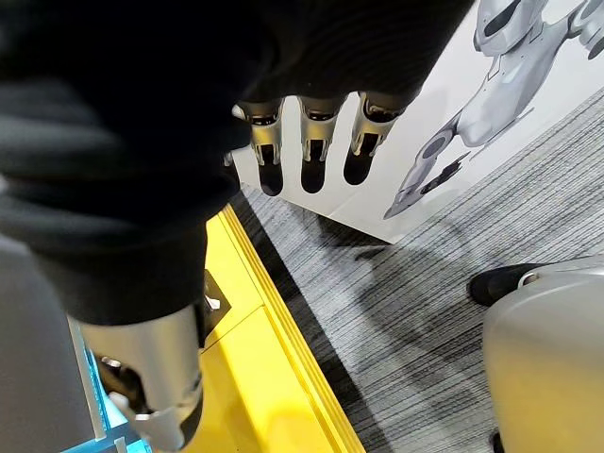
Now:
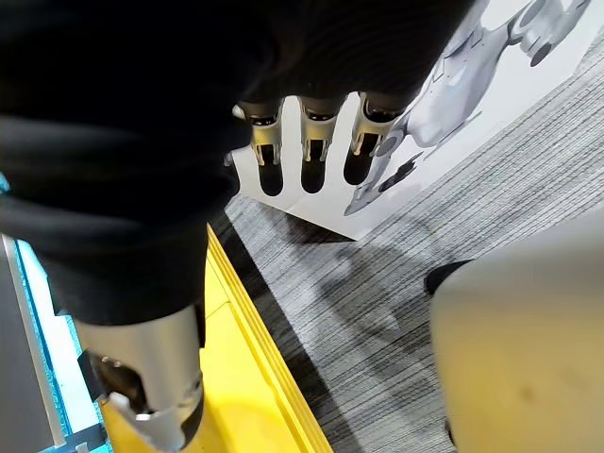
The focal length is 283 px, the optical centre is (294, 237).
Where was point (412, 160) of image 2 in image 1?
[458, 161]
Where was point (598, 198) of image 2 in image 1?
out of view
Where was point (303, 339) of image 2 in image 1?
[336, 344]
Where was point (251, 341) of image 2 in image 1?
[286, 344]
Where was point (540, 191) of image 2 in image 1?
[596, 191]
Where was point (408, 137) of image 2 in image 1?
[456, 137]
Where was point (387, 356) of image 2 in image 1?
[426, 364]
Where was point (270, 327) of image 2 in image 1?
[302, 331]
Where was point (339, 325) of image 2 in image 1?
[374, 330]
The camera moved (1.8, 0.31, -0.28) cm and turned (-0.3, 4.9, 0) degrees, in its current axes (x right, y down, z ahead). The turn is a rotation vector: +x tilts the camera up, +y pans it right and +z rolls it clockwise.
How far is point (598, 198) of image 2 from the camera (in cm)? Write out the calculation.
Match in image 1: out of view, so can't triangulate
Estimated depth ≈ 42.3 cm
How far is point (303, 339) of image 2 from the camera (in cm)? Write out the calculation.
Match in image 1: (336, 344)
Lens distortion: small
With the camera's turn undone = (336, 344) rotated by (0.3, -4.9, 0) degrees = (311, 341)
Parallax in x = 311 - 303 = 8 px, too small to triangulate
Estimated depth ≈ 64.2 cm
